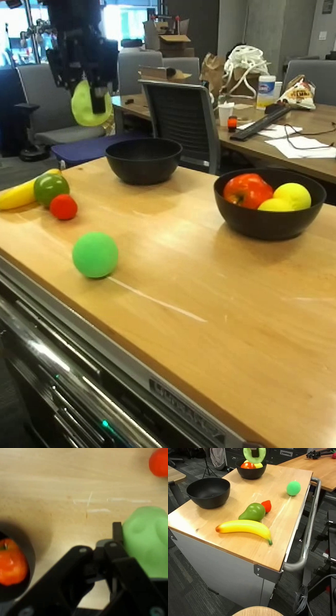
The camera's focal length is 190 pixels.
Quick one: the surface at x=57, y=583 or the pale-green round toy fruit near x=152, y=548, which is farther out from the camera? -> The pale-green round toy fruit near x=152, y=548.
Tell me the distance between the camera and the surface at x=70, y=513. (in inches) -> 14.2 in.
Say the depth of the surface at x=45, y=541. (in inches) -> 15.6 in.
